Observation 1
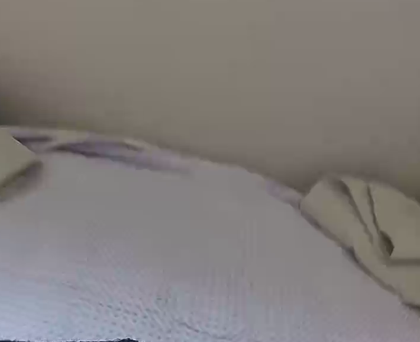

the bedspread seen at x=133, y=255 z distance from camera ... 33.8 cm.
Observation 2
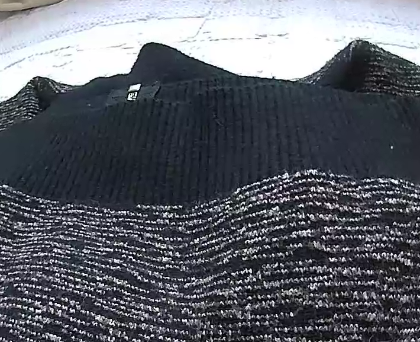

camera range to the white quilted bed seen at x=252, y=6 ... 39.6 cm.
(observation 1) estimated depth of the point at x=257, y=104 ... 47.0 cm.
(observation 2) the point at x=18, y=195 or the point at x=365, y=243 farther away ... The point at x=18, y=195.
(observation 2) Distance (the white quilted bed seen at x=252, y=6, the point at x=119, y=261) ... 35.8 cm.
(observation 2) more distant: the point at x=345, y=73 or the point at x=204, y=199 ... The point at x=345, y=73.
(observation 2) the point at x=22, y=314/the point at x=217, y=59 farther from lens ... The point at x=217, y=59.
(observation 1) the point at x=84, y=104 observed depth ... 47.5 cm.
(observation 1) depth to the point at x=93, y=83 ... 46.0 cm.
